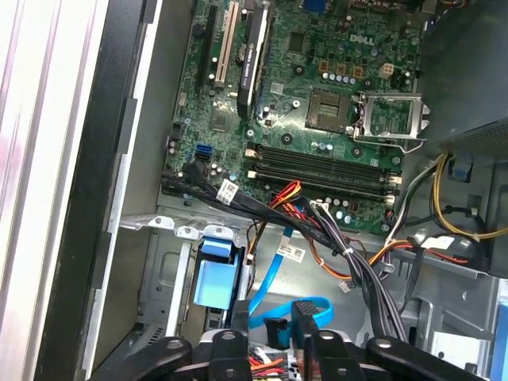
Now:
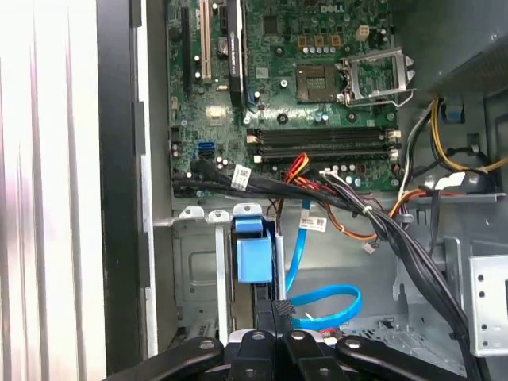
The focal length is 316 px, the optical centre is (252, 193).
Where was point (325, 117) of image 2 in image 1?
[330, 147]
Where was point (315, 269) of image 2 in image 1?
[286, 295]
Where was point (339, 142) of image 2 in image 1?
[338, 175]
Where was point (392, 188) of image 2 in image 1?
[381, 232]
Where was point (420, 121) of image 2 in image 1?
[424, 172]
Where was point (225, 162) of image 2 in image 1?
[219, 169]
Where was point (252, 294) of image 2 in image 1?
[205, 316]
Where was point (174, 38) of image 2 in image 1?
[196, 35]
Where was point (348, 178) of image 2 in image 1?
[339, 213]
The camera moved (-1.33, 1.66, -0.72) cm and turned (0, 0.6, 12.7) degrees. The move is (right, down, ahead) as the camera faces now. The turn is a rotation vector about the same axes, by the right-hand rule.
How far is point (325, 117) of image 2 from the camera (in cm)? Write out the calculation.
Same point in image 1: (330, 147)
Lens distortion: small
Without the rotation = (330, 147) rotated by (0, -0.6, -12.7) degrees = (315, 131)
Parallax in y = 131 − 117 = 14 px
Pixels from centre = 131 − 193 = -62 px
Depth = (focal length × move down − pixels from centre × move ahead) ÷ parallax = (316 × 1.66 − (-62) × (-0.72)) ÷ 14 = (524.56 − 44.64) ÷ 14 = 479.92 ÷ 14 = 34.3 cm
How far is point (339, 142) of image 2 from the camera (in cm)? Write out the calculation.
Same point in image 1: (338, 175)
Lens distortion: small
Without the rotation = (338, 175) rotated by (0, -0.6, -12.7) degrees = (328, 157)
Parallax in y = 157 − 142 = 15 px
Pixels from centre = 157 − 193 = -36 px
Depth = (focal length × move down − pixels from centre × move ahead) ÷ parallax = (316 × 1.66 − (-36) × (-0.72)) ÷ 15 = (524.56 − 25.92) ÷ 15 = 498.64 ÷ 15 = 33.2 cm
